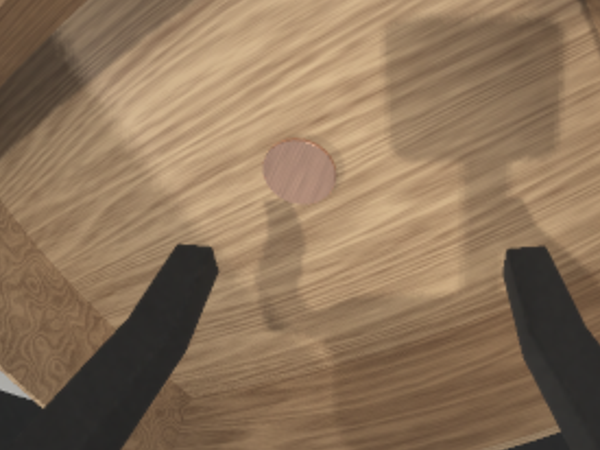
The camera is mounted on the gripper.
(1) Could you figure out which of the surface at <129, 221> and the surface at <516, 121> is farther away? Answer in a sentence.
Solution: I think the surface at <129, 221>.
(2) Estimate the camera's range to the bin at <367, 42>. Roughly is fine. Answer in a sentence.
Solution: It's about 14 centimeters away.
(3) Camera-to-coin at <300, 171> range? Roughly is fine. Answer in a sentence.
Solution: The depth is 16 centimeters.
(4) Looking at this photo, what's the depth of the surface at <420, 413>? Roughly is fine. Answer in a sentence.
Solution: It's roughly 18 centimeters from the lens.
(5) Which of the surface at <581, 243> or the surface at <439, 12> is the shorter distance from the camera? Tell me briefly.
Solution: Looks like the surface at <439, 12>.
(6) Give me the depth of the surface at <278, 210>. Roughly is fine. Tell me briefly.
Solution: Approximately 18 centimeters.
